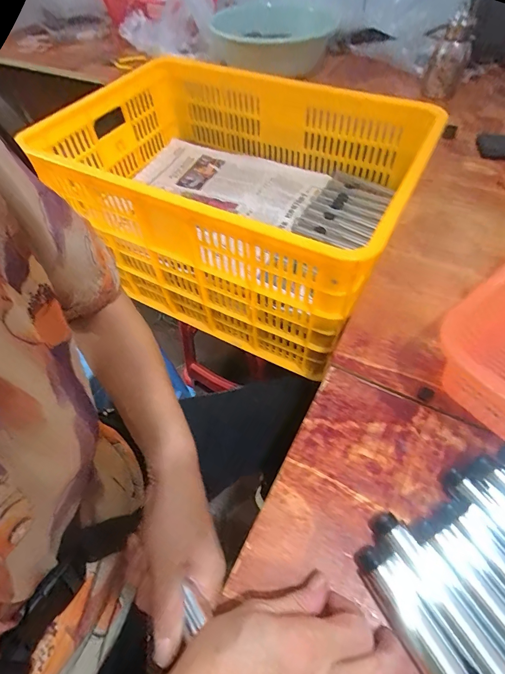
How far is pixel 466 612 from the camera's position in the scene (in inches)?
10.04

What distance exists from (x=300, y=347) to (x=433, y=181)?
35.4 cm

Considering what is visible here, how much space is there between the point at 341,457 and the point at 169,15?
1.124 m

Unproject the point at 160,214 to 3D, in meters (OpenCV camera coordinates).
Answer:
(-0.133, -0.178, 0.510)

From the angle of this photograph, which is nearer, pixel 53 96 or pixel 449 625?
pixel 449 625

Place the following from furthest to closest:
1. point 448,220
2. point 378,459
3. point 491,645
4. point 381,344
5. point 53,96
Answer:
1. point 53,96
2. point 448,220
3. point 381,344
4. point 378,459
5. point 491,645

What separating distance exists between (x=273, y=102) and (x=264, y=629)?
764mm

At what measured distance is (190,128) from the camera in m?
0.815

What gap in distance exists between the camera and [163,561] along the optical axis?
0.835 feet

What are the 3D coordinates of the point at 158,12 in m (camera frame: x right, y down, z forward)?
(-0.244, -0.847, 0.916)

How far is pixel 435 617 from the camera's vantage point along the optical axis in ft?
0.835

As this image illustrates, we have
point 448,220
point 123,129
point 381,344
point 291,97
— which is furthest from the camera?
point 123,129

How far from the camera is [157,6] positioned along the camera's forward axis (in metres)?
0.919

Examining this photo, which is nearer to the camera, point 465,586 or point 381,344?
point 465,586

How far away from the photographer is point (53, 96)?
0.877m

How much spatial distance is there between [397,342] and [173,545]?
308mm

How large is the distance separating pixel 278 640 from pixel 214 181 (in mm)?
760

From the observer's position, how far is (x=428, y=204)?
20.98 inches

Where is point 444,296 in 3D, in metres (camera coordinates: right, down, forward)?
(0.239, -0.050, 0.437)

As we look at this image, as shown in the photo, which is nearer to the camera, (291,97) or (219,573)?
(219,573)

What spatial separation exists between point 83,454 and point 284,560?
18.4 cm

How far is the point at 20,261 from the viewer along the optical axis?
223mm

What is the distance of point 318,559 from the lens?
29.1 centimetres
